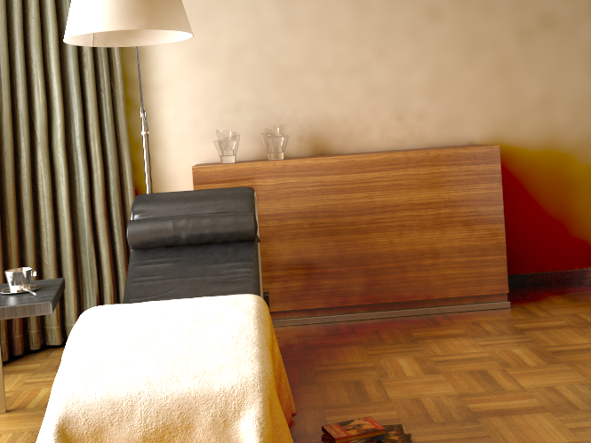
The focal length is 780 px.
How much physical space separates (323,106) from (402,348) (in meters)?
1.58

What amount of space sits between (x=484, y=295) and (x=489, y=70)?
134cm

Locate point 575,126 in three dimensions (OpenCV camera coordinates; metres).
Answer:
(1.69, -0.57, 4.70)

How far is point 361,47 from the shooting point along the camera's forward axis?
4.59m

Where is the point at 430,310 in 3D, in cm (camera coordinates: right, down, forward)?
(74, 48, 434)

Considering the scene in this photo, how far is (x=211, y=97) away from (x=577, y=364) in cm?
247

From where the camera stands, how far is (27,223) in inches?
158

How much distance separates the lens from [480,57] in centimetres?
463

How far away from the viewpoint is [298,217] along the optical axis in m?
4.24

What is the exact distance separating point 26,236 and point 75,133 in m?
0.59

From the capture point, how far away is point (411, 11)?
4.58 meters

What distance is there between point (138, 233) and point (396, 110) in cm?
190

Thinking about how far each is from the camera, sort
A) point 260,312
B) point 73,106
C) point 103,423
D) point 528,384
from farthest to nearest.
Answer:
point 73,106, point 528,384, point 260,312, point 103,423

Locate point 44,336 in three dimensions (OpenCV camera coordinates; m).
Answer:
(-1.31, 0.59, 4.18)

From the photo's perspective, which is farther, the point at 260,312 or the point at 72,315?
the point at 72,315

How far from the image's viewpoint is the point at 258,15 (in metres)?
4.54

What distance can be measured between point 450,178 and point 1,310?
8.09ft

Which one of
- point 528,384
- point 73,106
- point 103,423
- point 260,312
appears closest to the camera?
point 103,423

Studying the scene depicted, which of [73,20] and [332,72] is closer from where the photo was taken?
[73,20]

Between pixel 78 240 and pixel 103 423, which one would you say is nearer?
pixel 103 423

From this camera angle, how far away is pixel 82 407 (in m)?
2.17

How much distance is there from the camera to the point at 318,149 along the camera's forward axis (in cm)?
465

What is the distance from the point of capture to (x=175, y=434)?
2.15 meters
